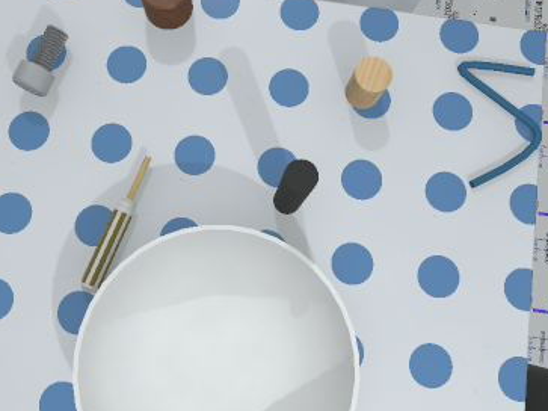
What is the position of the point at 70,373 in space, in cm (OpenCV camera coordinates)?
(-13.5, 11.1, 34.3)

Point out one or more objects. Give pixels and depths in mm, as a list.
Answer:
- bolt [41, 62]: 357 mm
- screwdriver [112, 236]: 346 mm
- cylinder [295, 186]: 291 mm
- bowl [216, 358]: 348 mm

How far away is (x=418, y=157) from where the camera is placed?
0.384 metres

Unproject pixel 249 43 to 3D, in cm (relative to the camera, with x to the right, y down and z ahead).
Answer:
(-1.8, -11.9, 38.9)

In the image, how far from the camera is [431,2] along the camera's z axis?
1422 millimetres

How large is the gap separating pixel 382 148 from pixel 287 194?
10.9 centimetres

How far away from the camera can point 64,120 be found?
14.55 inches

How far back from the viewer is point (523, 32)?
405mm

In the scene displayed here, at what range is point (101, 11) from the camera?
0.385m

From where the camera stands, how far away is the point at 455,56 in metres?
0.399

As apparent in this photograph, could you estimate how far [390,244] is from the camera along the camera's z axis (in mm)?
373

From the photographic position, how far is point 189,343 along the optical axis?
1.142 ft

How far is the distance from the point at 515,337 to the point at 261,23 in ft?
0.925
